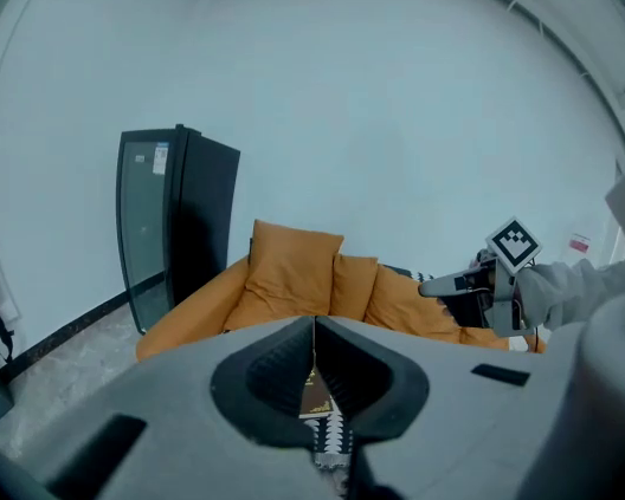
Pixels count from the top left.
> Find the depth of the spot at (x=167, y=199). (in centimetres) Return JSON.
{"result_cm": 47.1}
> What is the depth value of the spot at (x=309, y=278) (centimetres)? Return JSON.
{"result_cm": 70.5}
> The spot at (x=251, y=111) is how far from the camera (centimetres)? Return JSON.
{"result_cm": 69.4}
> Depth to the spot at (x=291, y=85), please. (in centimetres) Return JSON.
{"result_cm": 63.2}
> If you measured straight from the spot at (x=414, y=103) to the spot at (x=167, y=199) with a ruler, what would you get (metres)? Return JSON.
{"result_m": 1.078}
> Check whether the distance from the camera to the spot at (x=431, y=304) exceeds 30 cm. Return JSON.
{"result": true}
